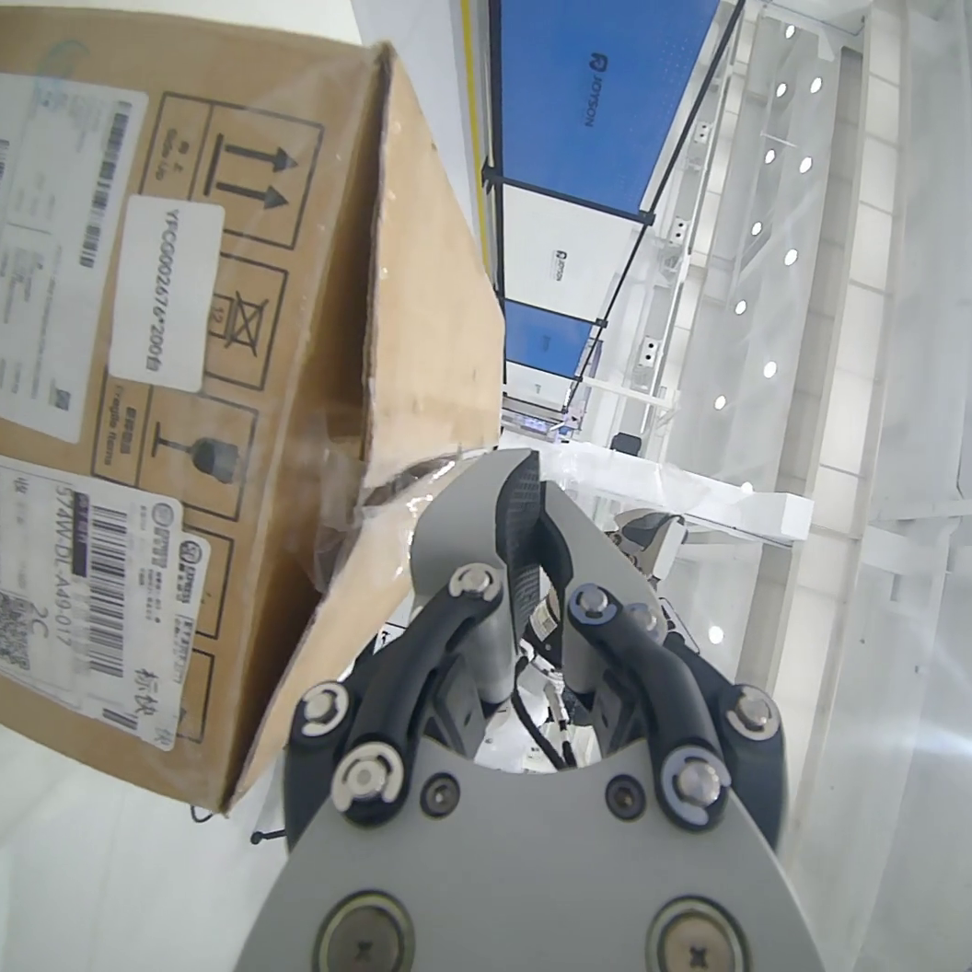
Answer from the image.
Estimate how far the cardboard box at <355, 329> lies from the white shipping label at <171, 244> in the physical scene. 2 in
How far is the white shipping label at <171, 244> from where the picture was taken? 4 in
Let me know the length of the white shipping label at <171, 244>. 2 in
